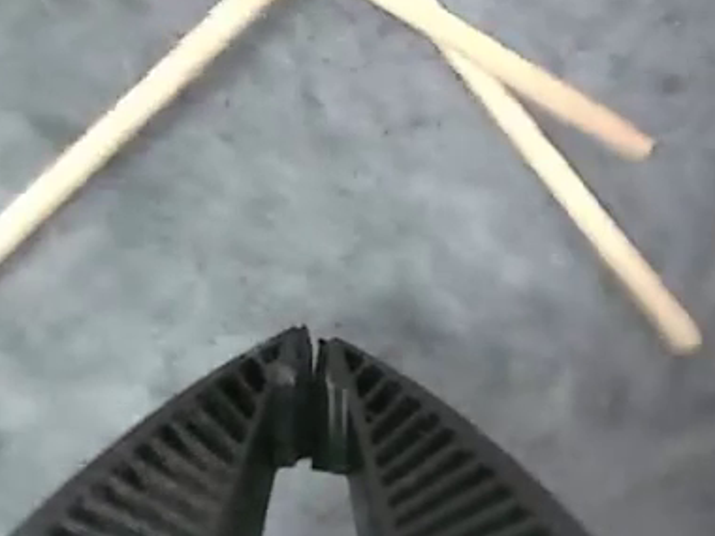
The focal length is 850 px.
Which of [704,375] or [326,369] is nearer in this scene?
[326,369]

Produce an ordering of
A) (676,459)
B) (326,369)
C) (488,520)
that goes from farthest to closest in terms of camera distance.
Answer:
(676,459)
(326,369)
(488,520)

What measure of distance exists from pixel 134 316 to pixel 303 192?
1.46 inches

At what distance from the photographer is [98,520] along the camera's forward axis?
3.63 inches

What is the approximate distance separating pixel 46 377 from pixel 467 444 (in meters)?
0.077

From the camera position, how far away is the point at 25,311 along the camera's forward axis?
5.78 inches

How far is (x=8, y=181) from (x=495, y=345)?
0.299ft

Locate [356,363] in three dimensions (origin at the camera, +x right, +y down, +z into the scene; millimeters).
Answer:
(0, 14, 127)

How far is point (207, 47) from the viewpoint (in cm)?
15.6

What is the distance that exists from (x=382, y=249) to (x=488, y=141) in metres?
0.030

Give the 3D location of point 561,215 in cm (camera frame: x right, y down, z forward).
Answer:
(3.9, -1.0, 16.0)

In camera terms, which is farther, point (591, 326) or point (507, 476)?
point (591, 326)

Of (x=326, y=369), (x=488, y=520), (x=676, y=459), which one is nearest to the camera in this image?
(x=488, y=520)

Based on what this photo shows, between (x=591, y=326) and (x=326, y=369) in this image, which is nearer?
(x=326, y=369)

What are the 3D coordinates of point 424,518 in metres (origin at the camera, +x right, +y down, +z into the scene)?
(0.007, 0.027, 0.094)

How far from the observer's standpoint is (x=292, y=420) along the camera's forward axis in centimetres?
11.9

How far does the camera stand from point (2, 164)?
0.151 metres

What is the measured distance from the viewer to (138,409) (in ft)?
0.480

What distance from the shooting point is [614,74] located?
0.545 feet

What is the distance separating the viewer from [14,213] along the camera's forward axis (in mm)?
148

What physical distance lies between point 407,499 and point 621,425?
0.224 feet

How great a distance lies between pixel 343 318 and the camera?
15.3 centimetres

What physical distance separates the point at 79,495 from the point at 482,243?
0.088m
